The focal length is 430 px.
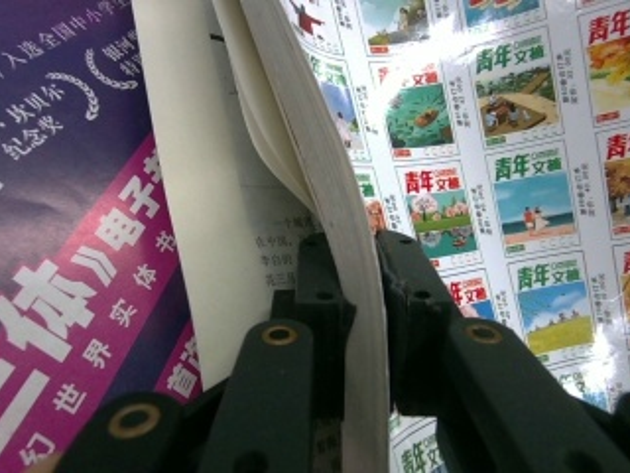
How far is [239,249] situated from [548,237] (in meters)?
0.131

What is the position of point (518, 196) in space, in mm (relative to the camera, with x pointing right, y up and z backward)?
(81, 16, -168)

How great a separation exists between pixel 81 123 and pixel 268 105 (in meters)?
0.048

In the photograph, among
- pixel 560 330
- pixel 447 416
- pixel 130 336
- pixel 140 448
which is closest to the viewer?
pixel 140 448

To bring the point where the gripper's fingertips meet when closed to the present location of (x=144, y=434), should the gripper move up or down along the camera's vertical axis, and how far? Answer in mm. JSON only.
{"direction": "down", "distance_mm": 18}

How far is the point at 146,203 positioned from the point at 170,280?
0.020 m

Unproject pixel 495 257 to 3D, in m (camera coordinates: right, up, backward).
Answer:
(0.072, -0.008, -0.168)

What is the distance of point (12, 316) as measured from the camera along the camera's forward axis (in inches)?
3.33

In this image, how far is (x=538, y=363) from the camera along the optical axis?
0.064 metres

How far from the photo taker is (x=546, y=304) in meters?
0.167

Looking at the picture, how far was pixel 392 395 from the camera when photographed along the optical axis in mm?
82

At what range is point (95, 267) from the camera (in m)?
0.096

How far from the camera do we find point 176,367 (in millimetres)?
98

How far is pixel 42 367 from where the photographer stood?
85mm

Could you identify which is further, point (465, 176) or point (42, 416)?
point (465, 176)

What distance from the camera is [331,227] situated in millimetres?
86

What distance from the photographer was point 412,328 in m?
0.078

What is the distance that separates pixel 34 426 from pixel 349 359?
61 millimetres

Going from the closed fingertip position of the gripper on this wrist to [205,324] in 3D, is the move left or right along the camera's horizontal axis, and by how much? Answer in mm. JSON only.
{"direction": "left", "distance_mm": 36}

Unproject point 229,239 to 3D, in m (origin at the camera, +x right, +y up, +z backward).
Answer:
(-0.019, -0.001, -0.093)

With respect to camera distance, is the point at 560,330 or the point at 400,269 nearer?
the point at 400,269

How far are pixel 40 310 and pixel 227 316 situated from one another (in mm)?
38

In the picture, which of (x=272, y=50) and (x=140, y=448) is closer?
(x=140, y=448)

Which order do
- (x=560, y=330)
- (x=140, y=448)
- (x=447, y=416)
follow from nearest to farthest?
(x=140, y=448) → (x=447, y=416) → (x=560, y=330)

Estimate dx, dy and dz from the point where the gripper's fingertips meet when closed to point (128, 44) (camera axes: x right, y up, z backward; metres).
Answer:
(-0.062, 0.061, -0.004)

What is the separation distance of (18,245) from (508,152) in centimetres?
16.3

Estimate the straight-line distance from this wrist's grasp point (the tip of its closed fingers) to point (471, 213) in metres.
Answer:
0.077
